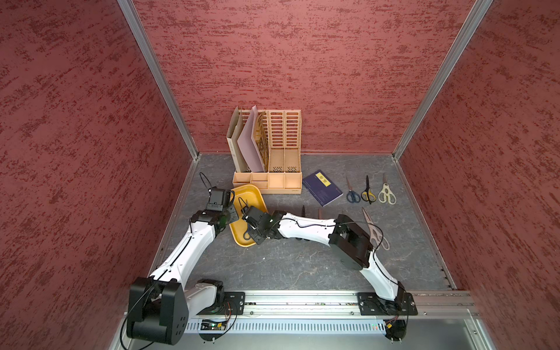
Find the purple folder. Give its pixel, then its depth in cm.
(245, 141), 95.7 cm
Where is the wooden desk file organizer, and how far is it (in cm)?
(283, 174), 102.2 cm
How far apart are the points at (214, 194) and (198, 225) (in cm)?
12.3
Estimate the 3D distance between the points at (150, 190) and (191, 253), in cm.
52.7
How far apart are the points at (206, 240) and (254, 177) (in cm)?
51.6
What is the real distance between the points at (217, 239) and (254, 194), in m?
0.248
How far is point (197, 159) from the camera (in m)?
1.247
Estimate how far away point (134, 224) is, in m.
0.781
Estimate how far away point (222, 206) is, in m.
0.655
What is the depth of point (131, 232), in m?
0.765
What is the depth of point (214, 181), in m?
1.111
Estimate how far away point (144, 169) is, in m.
0.832
